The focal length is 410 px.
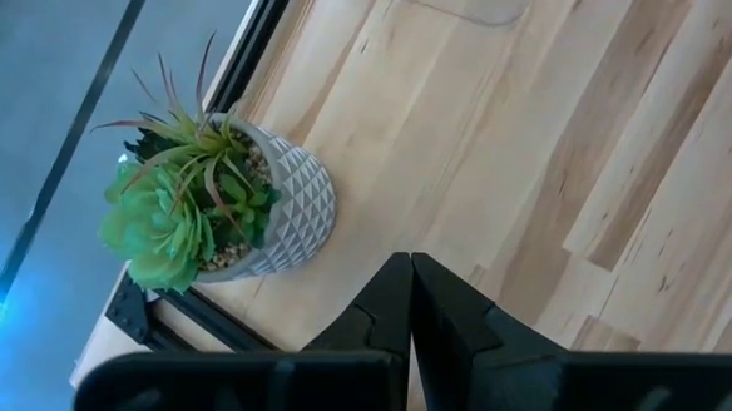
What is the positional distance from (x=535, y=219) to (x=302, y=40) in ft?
1.000

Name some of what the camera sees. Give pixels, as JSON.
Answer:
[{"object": "potted plant", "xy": [207, 206]}]

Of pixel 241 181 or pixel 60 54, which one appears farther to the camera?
pixel 60 54

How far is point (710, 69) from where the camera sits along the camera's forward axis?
323mm

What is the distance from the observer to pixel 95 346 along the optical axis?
1.617 ft

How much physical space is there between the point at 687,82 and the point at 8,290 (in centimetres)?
260.8

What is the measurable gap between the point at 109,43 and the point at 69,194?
724mm

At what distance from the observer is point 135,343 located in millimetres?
475

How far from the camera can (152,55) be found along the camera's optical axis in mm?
1807

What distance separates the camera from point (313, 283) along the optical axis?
0.417 m

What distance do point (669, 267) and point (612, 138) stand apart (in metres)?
0.116

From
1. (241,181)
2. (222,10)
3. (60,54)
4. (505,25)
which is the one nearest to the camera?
(241,181)

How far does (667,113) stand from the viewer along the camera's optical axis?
0.330 m

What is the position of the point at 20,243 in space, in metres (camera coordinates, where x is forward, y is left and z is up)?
(1.964, 1.639, -0.181)

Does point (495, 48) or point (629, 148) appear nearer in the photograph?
point (629, 148)

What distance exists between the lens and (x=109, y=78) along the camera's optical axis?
187.5 centimetres

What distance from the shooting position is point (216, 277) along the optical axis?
31.0cm

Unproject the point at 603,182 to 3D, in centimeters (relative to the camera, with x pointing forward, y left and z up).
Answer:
(34.1, -20.5, 2.0)
